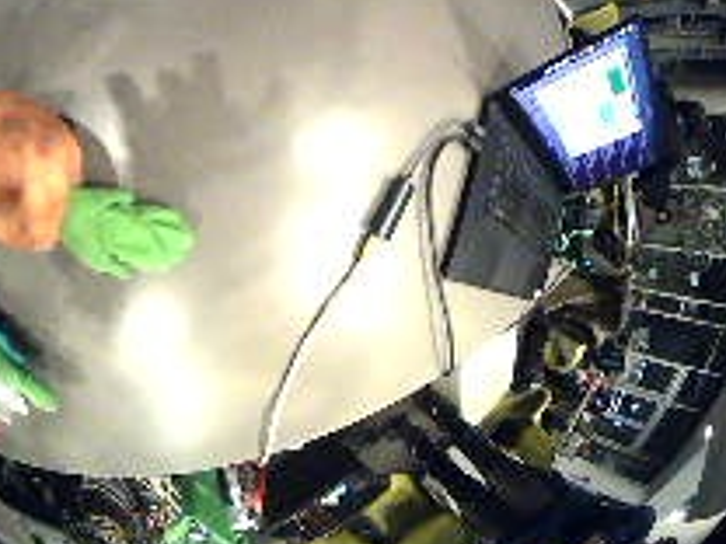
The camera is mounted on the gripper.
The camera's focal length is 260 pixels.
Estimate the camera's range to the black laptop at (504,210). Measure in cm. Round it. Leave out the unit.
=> 34
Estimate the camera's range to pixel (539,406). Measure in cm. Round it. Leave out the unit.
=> 205
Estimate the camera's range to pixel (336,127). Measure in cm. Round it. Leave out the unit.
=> 20
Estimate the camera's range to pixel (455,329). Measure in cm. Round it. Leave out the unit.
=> 37
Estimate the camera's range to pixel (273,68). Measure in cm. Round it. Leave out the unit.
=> 16
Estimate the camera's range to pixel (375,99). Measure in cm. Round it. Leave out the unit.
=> 21
